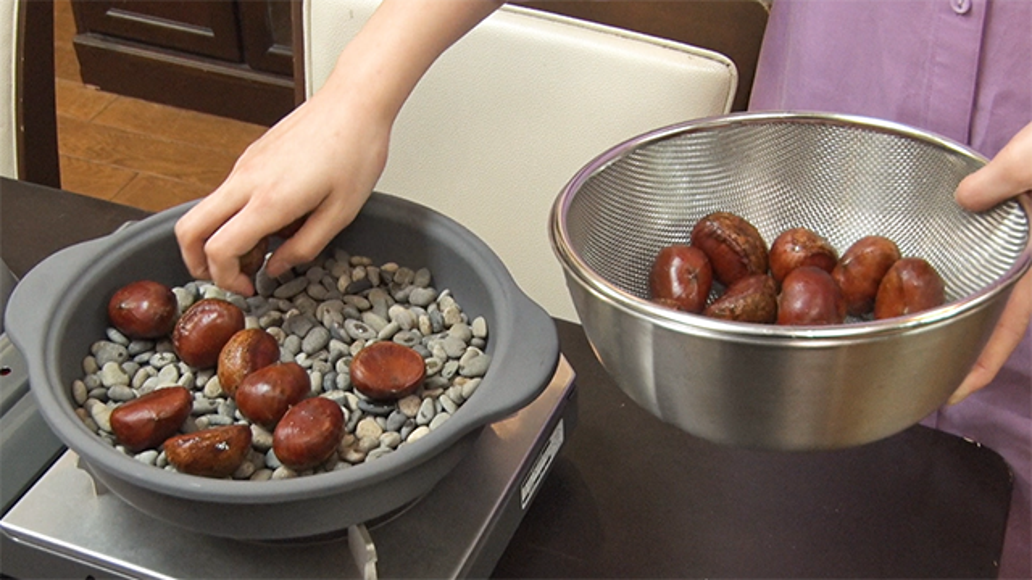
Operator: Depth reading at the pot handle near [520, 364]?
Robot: 835 mm
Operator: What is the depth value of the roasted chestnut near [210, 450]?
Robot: 813 mm
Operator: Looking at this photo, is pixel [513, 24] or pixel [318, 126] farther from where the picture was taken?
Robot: pixel [513, 24]
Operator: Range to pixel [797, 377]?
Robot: 728 mm
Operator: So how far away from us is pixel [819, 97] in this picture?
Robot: 1037 mm
